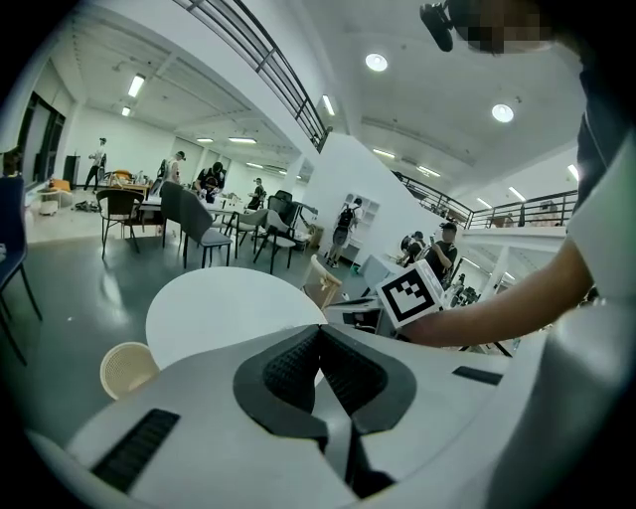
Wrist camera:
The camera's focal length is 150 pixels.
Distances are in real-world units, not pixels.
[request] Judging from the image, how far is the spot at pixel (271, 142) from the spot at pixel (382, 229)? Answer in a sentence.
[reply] The distance separating the spot at pixel (271, 142) and the spot at pixel (382, 229) is roughly 439 centimetres.
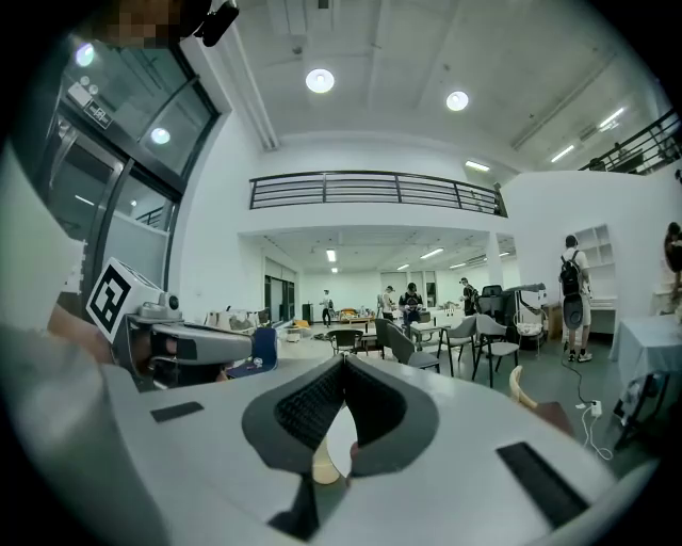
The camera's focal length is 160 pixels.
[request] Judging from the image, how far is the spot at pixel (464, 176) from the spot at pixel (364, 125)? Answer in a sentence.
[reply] The distance separating the spot at pixel (464, 176) and the spot at pixel (364, 125) is roughly 307 centimetres.
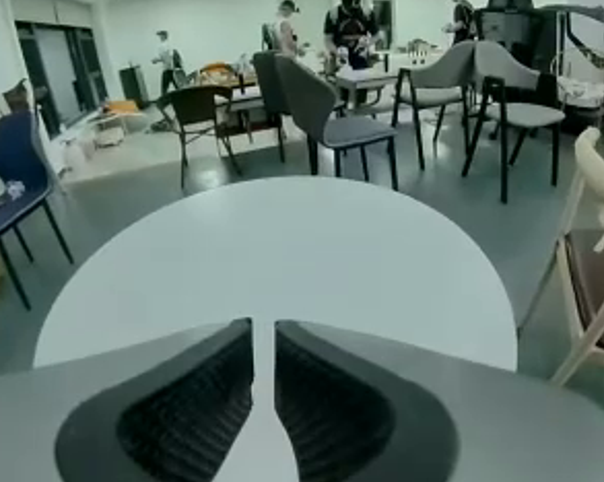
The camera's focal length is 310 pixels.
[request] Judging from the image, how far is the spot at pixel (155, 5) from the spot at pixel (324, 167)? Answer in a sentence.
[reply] The distance separating the spot at pixel (155, 5) and the spot at pixel (324, 167) is roughly 506 centimetres.
